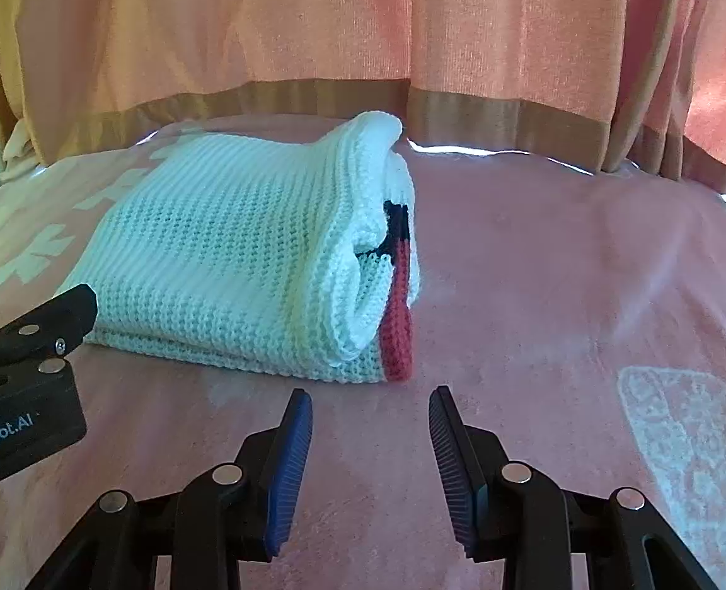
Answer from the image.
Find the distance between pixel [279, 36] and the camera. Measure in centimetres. Roughly 42.8 cm.
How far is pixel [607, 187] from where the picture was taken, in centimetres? Roughly 39.0 cm.
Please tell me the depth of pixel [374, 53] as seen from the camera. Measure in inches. Roughly 17.4 in.
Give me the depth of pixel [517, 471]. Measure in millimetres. Roughly 73 mm.
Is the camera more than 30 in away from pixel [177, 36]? No.
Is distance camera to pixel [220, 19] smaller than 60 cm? Yes.
